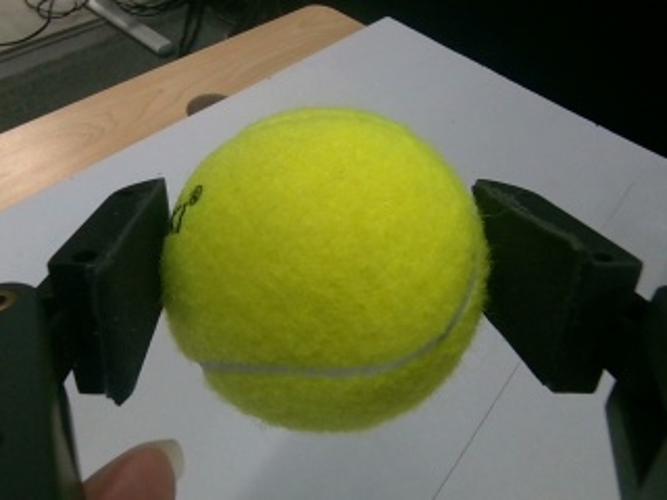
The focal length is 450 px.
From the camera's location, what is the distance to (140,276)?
0.087 meters

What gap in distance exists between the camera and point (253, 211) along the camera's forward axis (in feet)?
0.272

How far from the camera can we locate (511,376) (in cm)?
27.2

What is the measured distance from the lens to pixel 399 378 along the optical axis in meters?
0.087

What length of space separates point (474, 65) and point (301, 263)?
0.474 metres

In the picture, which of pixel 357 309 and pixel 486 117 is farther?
pixel 486 117

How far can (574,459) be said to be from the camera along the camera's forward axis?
0.249m

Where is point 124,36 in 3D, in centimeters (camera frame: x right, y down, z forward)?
(-76.5, -78.1, 156.7)

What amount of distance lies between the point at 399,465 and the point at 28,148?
0.352 meters

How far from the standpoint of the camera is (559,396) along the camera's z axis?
270 mm

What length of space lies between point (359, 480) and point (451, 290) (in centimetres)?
16.6

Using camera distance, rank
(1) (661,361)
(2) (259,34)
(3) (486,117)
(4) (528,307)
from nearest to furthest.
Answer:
(1) (661,361), (4) (528,307), (3) (486,117), (2) (259,34)

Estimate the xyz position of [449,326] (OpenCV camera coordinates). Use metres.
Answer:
(0.022, 0.015, 0.090)

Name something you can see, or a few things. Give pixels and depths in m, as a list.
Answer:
- tennis ball [322, 265]: 0.080 m

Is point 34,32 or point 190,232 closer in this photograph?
point 190,232

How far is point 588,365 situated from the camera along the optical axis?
0.087 metres

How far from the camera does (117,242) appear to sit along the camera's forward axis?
7.8 cm

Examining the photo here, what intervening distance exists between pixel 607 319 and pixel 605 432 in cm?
22.3
